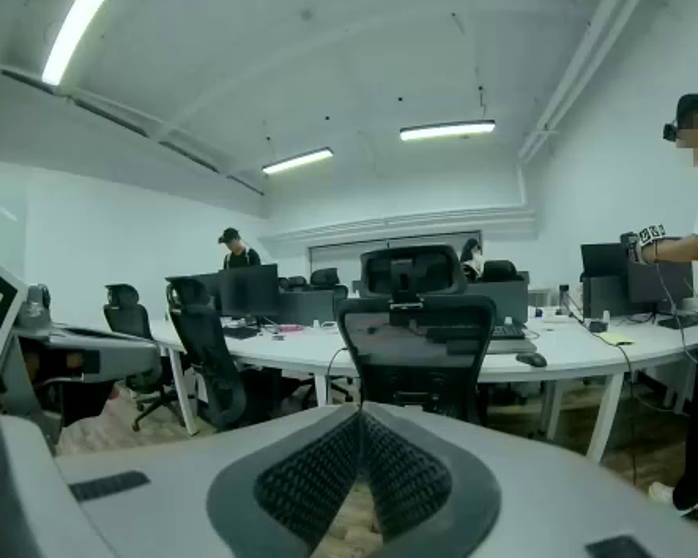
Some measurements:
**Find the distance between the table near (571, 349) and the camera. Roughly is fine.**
around 0.7 m

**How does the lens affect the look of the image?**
The wide-angle lens makes straight lines look curved.

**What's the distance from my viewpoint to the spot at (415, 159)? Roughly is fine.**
around 3.9 m

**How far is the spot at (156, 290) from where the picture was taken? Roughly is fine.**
around 2.9 m

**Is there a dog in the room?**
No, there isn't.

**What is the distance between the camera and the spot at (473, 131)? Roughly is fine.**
around 2.5 m

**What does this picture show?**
It is a wide-angle view of a white-walled office with desks, black mesh chairs, monitors and a few people, with gripper parts in the foreground.

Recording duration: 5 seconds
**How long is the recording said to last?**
The recording is said to last 5 seconds.

